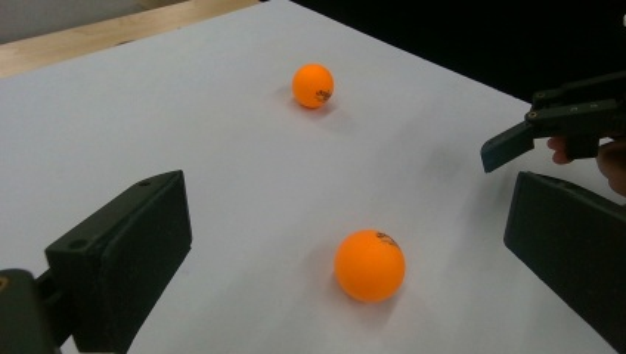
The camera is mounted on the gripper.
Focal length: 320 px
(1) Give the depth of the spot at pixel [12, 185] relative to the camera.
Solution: 20.5 centimeters
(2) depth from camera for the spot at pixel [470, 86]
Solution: 39.6 centimeters
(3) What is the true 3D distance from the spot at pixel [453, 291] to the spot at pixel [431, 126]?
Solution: 17.7 centimeters
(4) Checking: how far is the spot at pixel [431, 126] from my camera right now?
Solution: 32.6 centimeters
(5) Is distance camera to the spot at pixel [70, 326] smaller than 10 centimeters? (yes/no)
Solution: yes
